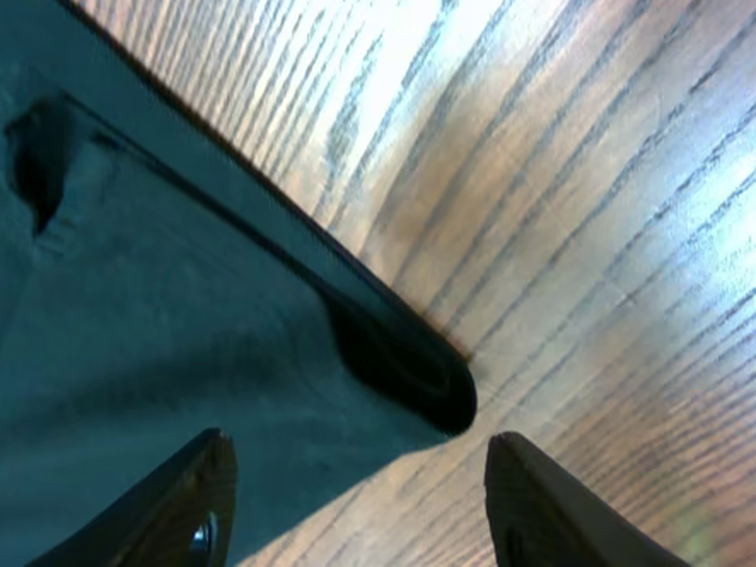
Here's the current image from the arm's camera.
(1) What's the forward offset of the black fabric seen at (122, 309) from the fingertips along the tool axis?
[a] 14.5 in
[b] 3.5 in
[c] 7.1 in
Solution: [b]
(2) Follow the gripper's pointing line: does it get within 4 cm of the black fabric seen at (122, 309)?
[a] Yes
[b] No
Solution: [b]
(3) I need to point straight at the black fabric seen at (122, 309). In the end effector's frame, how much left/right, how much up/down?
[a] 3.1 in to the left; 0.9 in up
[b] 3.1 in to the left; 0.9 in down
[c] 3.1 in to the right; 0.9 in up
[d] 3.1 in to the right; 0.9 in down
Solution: [b]
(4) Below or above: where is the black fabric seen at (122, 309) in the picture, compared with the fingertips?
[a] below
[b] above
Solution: [b]
